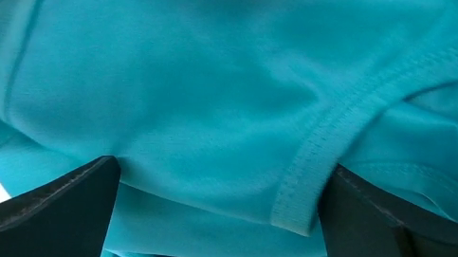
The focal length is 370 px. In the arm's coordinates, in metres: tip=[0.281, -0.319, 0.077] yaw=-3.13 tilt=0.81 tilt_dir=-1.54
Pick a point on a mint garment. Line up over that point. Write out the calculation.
Mint garment: at (251, 63)
Spot straight below the gripper: (214, 165)
Error right in the picture ≈ 0.013 m
Error up in the picture ≈ 0.040 m
Picture right, in the arm's axes = (cos(yaw), sin(yaw)) = (cos(-3.13), sin(-3.13)) = (-1.000, -0.012)
Picture up, in the arm's axes = (-sin(yaw), cos(yaw)) = (0.012, -1.000)
Move = error right · picture right + error up · picture up = 0.013 · (-1.000, -0.012) + 0.040 · (0.012, -1.000) = (-0.013, -0.040) m
New position = tip + move = (0.281, -0.319) + (-0.013, -0.040) = (0.268, -0.359) m
Distance to move = √((-0.013)² + (-0.040)²) = 0.042 m
Already lined up (within 0.02 m)? 0.042 ≥ 0.02, so no
